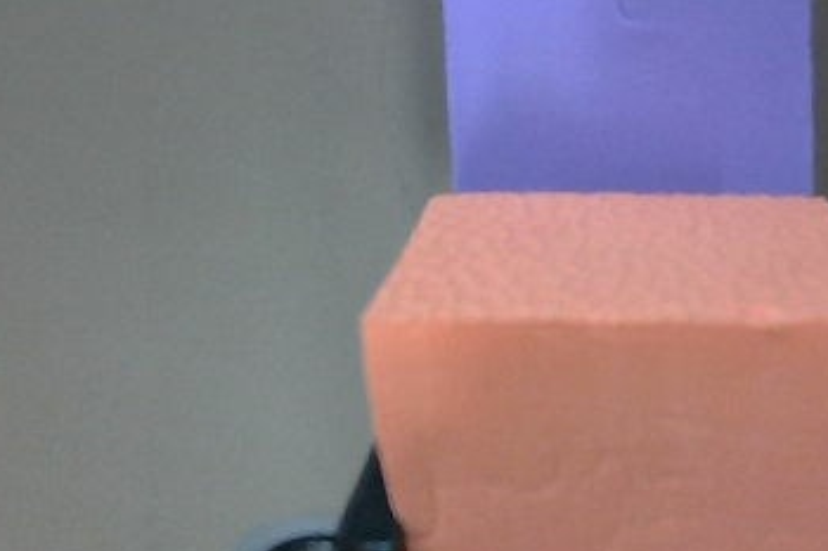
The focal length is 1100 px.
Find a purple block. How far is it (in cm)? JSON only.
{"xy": [630, 8], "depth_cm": 16.9}
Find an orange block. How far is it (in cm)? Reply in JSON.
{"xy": [656, 469], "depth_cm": 11.8}
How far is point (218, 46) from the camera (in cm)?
24.8
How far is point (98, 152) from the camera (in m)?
0.252
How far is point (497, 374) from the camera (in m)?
0.116
